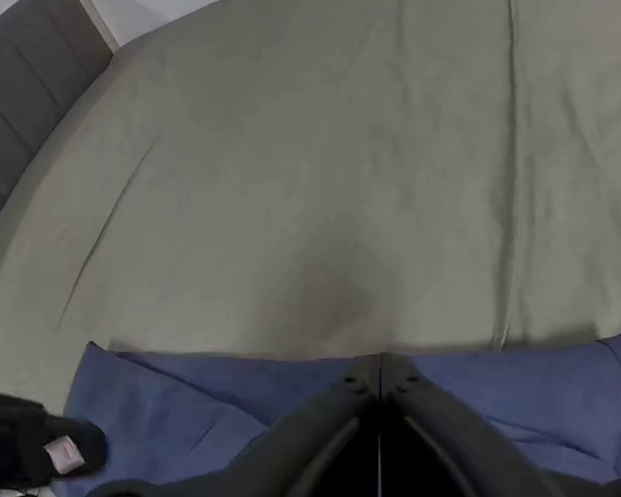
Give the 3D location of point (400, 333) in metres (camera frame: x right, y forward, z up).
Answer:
(0.061, 0.251, -0.061)

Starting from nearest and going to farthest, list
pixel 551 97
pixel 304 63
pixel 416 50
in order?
pixel 551 97, pixel 416 50, pixel 304 63

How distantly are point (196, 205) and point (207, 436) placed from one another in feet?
0.805

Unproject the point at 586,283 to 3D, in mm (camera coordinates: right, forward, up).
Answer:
(192, 211, -31)

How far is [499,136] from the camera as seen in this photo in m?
0.303

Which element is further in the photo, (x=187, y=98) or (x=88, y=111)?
(x=88, y=111)

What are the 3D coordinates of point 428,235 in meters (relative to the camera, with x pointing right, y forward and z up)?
(0.093, 0.281, 0.010)

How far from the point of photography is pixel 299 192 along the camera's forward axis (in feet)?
1.169

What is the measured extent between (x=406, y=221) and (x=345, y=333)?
104 millimetres

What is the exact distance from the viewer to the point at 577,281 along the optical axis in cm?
21.5

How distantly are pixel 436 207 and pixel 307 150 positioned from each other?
159mm

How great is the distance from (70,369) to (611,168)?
579mm

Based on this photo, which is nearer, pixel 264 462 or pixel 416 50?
pixel 264 462

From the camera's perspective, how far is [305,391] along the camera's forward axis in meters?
0.248

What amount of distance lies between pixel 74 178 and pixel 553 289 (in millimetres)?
721

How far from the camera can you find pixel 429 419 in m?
0.074

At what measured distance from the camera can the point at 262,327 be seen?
0.295m

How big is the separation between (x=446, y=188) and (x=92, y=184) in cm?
53.7

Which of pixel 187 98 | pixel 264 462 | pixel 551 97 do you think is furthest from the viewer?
pixel 187 98

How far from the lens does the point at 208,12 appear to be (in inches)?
33.93

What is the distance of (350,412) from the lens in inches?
3.20

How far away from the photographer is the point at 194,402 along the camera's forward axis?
0.273m

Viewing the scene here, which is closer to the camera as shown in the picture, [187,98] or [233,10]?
[187,98]
